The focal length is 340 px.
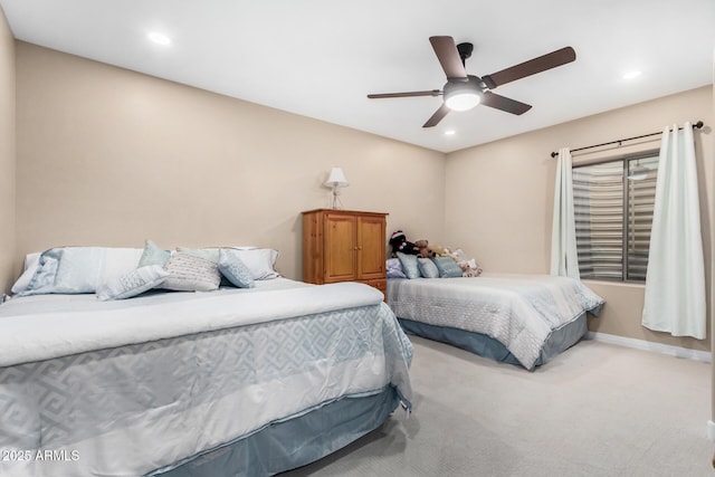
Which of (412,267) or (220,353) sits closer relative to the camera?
(220,353)

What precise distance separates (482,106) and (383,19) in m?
1.82

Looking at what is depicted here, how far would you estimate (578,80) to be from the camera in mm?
3080

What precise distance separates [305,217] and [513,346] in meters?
2.46

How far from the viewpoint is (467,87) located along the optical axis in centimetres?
241

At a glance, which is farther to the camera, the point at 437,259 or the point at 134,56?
the point at 437,259

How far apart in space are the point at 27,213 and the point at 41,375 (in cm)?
217

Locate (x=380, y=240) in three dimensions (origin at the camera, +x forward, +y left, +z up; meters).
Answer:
(4.04, -0.27, -0.03)

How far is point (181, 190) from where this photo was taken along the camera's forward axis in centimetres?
314

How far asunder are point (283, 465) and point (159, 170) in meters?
2.64

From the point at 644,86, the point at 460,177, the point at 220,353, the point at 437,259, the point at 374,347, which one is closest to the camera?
the point at 220,353

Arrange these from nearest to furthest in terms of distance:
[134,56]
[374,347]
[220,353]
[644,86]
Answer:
[220,353], [374,347], [134,56], [644,86]

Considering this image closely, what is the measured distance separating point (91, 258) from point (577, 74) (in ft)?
13.7

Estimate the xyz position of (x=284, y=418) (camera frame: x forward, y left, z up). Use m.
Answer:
(1.52, 0.33, -0.81)

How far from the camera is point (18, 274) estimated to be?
2.49 m

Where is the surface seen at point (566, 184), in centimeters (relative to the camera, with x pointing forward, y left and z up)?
(401, -248, 63)

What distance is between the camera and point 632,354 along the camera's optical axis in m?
3.34

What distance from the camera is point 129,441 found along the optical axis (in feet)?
3.79

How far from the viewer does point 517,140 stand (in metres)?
4.61

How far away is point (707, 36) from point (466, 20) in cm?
178

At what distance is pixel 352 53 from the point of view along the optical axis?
2.64 metres

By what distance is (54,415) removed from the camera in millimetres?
1061
